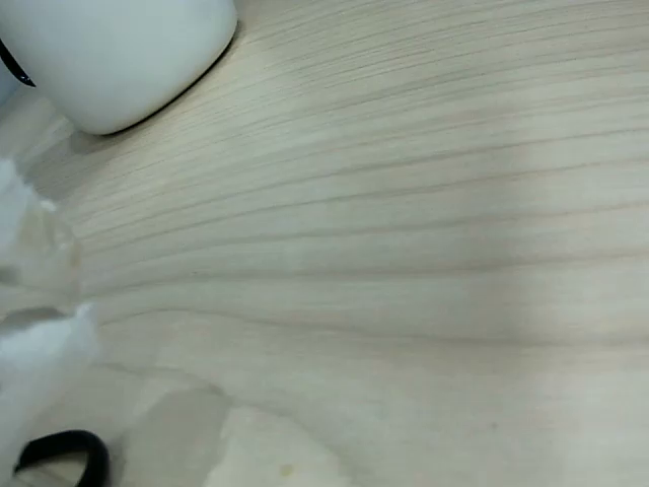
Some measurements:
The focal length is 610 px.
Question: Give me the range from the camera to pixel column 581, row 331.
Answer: 7.1 cm

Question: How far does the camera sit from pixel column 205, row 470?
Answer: 8.4 cm

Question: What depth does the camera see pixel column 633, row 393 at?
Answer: 6.2 cm

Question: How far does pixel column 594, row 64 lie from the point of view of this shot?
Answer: 10.2 cm

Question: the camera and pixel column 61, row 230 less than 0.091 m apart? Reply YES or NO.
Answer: NO

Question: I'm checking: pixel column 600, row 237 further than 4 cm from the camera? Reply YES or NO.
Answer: YES

